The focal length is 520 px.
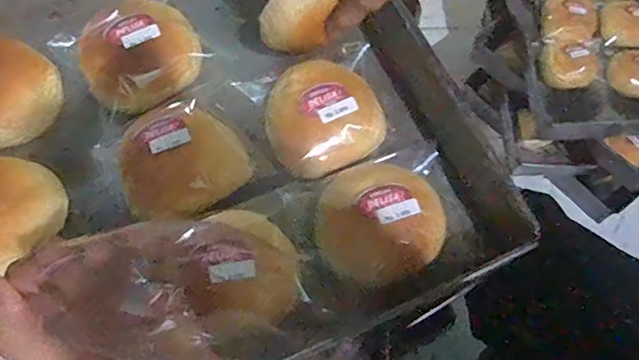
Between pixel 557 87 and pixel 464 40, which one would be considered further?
pixel 464 40

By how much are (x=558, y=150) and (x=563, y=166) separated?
3.4 cm

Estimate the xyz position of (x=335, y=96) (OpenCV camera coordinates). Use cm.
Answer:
(1.2, -6.3, 39.7)

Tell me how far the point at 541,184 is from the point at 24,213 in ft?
2.93

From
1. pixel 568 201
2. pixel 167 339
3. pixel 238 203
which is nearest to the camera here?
pixel 167 339

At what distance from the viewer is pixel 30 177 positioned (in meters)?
0.40

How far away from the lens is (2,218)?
37.9cm

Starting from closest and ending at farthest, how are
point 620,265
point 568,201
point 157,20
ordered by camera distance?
point 157,20 → point 620,265 → point 568,201

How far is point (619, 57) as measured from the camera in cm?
90.1

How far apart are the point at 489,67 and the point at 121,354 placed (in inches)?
34.78

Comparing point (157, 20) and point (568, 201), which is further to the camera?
point (568, 201)

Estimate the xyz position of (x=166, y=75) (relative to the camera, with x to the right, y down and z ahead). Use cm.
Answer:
(-12.4, -8.5, 43.3)

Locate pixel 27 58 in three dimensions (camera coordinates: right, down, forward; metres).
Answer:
(-0.233, -0.097, 0.430)

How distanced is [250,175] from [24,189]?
0.17m

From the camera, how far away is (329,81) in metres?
0.40

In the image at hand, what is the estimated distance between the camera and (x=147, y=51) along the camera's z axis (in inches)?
16.72

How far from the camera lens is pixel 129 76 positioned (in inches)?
16.62

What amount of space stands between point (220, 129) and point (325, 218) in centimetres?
10.5

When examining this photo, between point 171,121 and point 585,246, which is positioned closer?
point 171,121

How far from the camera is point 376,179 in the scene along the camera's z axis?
374 millimetres

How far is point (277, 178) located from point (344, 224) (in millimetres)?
60

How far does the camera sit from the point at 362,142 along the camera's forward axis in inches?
15.85

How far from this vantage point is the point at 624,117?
877mm
